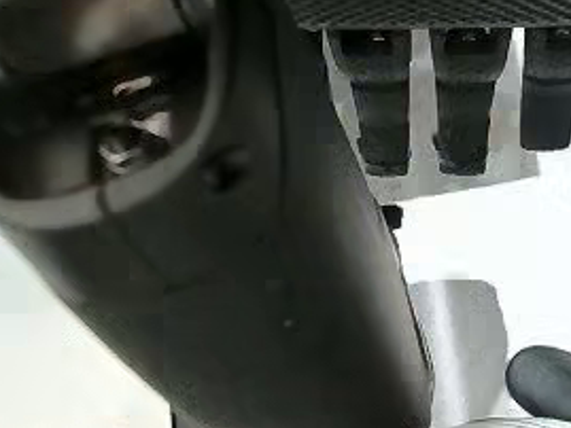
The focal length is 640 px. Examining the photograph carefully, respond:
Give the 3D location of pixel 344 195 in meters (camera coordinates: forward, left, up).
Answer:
(0.064, -0.006, 0.002)

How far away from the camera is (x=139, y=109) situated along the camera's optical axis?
0.173ft

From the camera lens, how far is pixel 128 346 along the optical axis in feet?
0.213

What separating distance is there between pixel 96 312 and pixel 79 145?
1.6 centimetres

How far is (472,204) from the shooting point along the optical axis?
2.108 feet

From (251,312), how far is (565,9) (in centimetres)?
5.3

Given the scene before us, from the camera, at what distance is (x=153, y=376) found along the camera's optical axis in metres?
0.069

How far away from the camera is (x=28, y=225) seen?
0.053 meters

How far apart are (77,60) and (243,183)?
0.050 ft

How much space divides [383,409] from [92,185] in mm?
50

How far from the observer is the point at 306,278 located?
2.43 inches

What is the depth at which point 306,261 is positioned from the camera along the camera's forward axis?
0.061m

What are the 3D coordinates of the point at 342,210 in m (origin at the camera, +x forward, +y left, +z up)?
(0.063, -0.006, 0.000)

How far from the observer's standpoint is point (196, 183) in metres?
0.051

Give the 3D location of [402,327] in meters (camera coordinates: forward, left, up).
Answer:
(0.082, -0.015, -0.015)

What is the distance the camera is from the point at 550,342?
0.587 metres

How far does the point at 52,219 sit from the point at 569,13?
0.063 m
